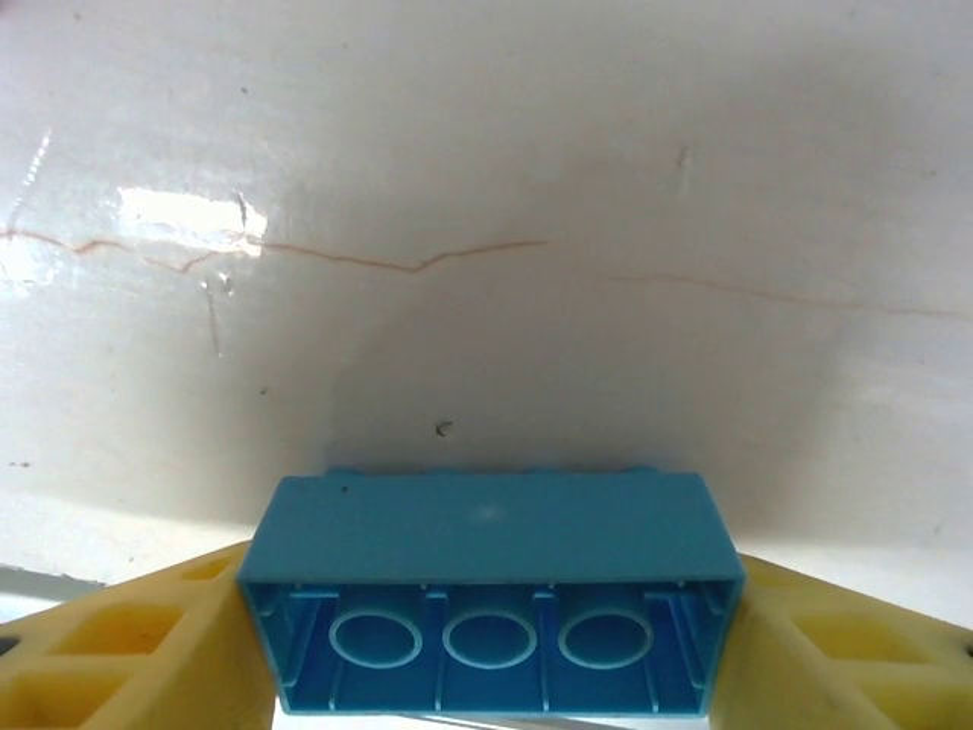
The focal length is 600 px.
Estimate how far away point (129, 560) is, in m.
0.11
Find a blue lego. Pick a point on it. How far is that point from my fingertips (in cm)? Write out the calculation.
Where the fingertips would meet: at (492, 578), depth ≈ 9.4 cm
Blue lego: at (437, 592), depth ≈ 8.0 cm
Ahead = object depth − fingertip depth = 8.0 − 9.4 = -1.4 cm
Right of the fingertips ≈ -0.8 cm
Down from the fingertips ≈ -0.3 cm
Straight-line distance = √(ahead² + right² + down²) = √((-1.4)² + (-0.8)² + (-0.3)²) = 1.6 cm
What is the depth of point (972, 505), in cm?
9.7
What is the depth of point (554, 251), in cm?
7.7
